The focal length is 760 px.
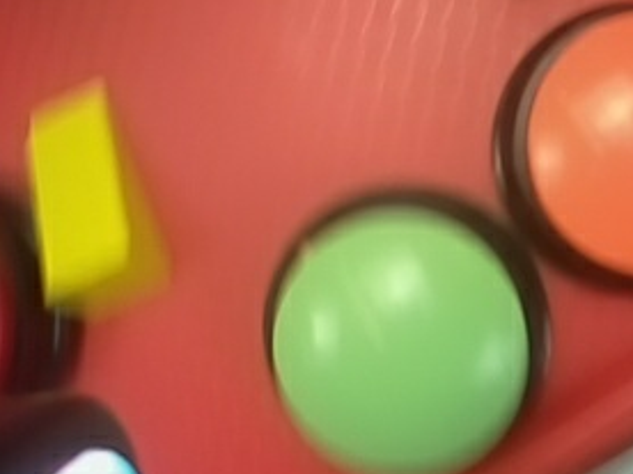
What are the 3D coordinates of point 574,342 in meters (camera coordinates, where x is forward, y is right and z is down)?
(0.230, 0.079, 0.034)

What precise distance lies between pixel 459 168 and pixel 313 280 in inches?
2.39

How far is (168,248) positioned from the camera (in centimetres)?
25.9

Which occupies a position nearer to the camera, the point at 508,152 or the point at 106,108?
the point at 508,152

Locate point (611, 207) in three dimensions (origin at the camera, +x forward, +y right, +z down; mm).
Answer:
(197, 79, -7)

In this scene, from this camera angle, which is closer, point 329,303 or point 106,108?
point 329,303

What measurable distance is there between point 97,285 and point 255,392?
0.060m

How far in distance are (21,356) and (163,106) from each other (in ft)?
0.294

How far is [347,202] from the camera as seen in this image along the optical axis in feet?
0.784

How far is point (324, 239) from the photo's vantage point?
0.218 m

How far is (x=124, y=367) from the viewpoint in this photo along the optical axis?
0.860ft

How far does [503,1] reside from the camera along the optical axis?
0.767 ft

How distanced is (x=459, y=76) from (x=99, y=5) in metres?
0.125

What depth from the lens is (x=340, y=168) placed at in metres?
0.246

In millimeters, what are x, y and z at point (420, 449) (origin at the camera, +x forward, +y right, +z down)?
(212, 28, 59)

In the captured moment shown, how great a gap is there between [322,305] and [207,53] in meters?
0.098

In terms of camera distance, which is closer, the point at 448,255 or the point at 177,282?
the point at 448,255

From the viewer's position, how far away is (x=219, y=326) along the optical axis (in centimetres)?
25.5

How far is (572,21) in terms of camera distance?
0.211 m

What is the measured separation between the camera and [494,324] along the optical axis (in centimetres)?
20.5

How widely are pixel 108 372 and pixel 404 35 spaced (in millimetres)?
147
